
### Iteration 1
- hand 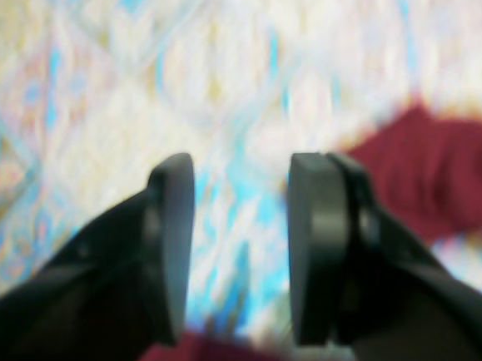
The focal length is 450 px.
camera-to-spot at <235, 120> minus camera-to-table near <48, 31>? roughly -7.4 cm
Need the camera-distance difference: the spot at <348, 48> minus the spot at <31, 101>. roughly -7.1 cm
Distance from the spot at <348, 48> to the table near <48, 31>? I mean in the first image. roughly 23.3 cm
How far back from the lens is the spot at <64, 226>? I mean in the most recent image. roughly 30.9 cm

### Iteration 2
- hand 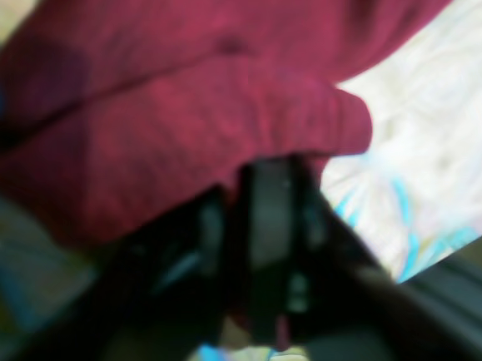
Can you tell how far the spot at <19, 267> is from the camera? roughly 9.6 cm
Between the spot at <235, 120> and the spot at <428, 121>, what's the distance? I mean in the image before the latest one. roughly 11.4 cm

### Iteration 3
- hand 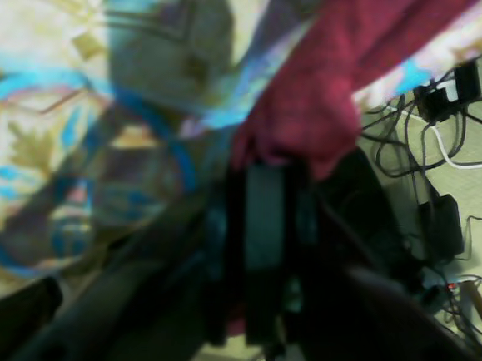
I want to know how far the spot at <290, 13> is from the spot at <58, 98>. roughly 7.7 cm
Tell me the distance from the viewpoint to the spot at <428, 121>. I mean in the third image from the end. roughly 24.9 cm
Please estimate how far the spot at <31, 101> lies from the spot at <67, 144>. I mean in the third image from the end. roughly 5.2 cm

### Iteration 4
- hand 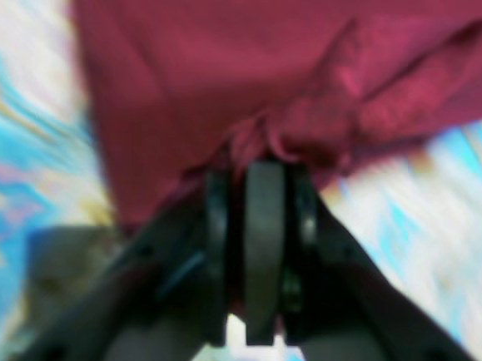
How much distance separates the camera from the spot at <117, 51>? roughly 17.1 cm
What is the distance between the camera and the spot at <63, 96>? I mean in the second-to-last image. roughly 14.8 cm
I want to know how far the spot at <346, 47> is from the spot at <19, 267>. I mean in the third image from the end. roughly 9.2 cm
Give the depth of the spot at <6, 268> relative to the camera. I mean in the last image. roughly 17.1 cm
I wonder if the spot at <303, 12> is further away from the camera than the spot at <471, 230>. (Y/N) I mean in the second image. N
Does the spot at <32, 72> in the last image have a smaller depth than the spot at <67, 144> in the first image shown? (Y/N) Y
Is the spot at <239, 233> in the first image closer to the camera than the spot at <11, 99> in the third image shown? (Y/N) N
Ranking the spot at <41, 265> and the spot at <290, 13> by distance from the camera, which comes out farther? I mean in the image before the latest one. the spot at <41, 265>
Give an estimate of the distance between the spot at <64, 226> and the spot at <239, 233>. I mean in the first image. roughly 12.6 cm
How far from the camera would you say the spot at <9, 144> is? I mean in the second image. roughly 8.6 cm
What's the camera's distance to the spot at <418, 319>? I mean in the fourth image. roughly 6.8 cm
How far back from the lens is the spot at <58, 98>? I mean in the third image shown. roughly 14.9 cm
